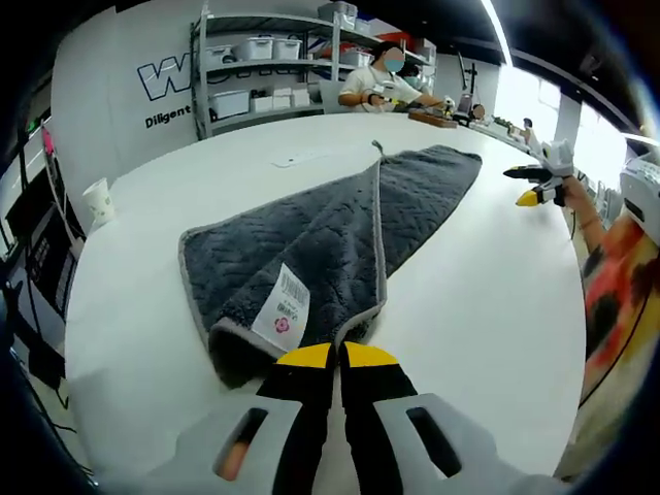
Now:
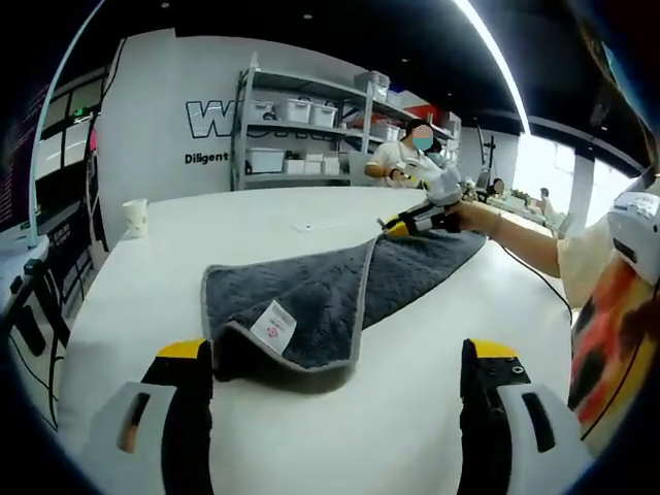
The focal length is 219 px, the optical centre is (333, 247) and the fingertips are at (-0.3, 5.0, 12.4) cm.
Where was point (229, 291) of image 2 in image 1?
[213, 258]
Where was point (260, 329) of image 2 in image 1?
[265, 324]
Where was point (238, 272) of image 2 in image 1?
[220, 230]
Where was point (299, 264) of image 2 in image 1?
[289, 205]
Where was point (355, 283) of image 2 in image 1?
[367, 222]
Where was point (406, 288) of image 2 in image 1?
[422, 220]
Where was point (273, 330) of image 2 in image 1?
[283, 321]
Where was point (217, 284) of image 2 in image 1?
[197, 253]
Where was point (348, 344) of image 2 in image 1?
[372, 306]
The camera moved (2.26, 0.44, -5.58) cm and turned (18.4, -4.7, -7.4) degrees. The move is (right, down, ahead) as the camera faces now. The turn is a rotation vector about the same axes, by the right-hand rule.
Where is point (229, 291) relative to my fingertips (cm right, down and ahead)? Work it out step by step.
Same point in image 1: (213, 258)
Lens distortion: too large to triangulate
Estimated depth ≈ 24.6 cm
Right of the camera ≈ -13.0 cm
Down from the camera ≈ 5.5 cm
Offset = (right, down, depth) - fingertips = (-13.0, 5.5, 24.6) - (-0.3, 5.0, 12.4) = (-12.7, 0.5, 12.2) cm
If I closed now, would that point be between the fingertips? no
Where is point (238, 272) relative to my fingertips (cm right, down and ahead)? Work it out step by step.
Same point in image 1: (220, 230)
Lens distortion: too large to triangulate
Estimated depth ≈ 28.7 cm
Right of the camera ≈ -13.4 cm
Down from the camera ≈ 3.6 cm
Offset = (right, down, depth) - fingertips = (-13.4, 3.6, 28.7) - (-0.3, 5.0, 12.4) = (-13.1, -1.4, 16.3) cm
If I closed now, would that point be between the fingertips? no
